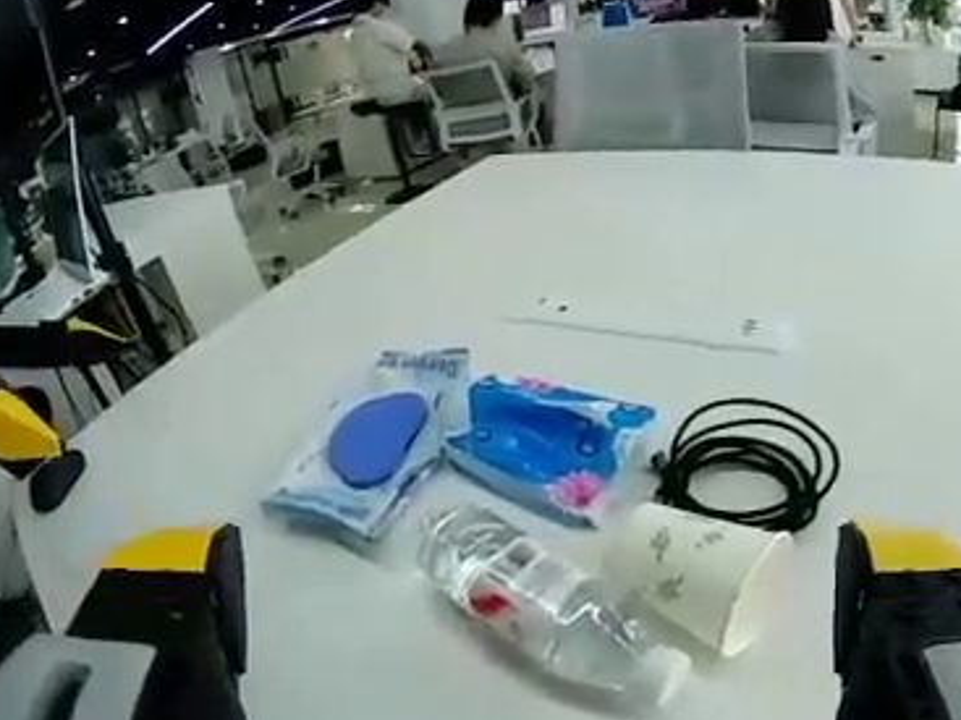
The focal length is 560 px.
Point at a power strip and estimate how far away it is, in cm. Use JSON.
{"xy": [750, 333], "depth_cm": 50.4}
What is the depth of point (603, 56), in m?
1.224
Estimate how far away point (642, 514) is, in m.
0.286
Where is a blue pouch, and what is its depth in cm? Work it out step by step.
Location: (551, 446)
Endpoints: (522, 504), (566, 389)
Size in pixels = √((566 − 522)² + (504 − 389)²) = 123 px
True size ≈ 9.0 cm
Depth = focal length × true size / size in pixels = 560 × 9.0 / 123 = 41.0 cm
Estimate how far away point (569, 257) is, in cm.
72.7
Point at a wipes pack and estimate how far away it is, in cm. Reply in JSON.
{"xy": [378, 443], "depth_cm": 45.4}
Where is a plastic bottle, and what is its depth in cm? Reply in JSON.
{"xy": [535, 600], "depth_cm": 25.2}
